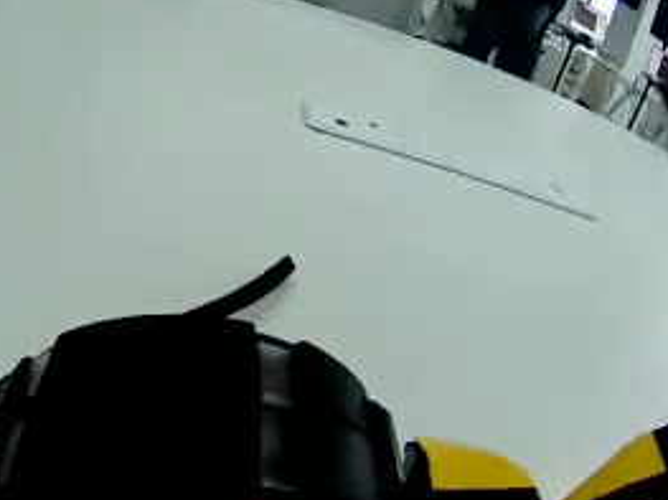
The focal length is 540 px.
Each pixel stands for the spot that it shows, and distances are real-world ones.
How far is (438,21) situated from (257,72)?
2.94 metres

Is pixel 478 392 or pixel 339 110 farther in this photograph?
pixel 339 110

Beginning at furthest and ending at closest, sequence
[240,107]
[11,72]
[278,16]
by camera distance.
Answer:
[278,16] > [240,107] > [11,72]

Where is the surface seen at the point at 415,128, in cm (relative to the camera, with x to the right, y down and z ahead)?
(7.8, -11.1, 48.7)

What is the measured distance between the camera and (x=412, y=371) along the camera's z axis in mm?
224

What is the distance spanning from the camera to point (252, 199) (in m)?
0.29

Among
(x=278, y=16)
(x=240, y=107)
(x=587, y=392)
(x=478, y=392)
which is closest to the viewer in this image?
(x=478, y=392)

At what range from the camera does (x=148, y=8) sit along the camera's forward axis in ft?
1.87

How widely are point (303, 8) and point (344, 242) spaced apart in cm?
70.8

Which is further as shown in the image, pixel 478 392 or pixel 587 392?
pixel 587 392

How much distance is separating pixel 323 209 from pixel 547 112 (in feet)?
2.15

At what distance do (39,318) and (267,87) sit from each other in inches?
12.95

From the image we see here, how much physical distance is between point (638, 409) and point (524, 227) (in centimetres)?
17.5

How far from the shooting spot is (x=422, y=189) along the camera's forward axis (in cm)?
38.3

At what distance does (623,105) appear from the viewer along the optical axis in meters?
4.33

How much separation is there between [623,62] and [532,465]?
5570mm

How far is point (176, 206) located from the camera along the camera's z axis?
25.8cm

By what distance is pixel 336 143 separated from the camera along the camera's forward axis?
39.5 centimetres

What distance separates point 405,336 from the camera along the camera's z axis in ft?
0.79

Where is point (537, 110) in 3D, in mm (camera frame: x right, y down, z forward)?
(336, -212, 800)

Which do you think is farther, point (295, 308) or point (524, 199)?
point (524, 199)

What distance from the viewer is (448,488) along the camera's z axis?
0.306ft

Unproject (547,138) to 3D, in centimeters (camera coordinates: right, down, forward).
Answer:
(29.1, -13.9, 66.6)
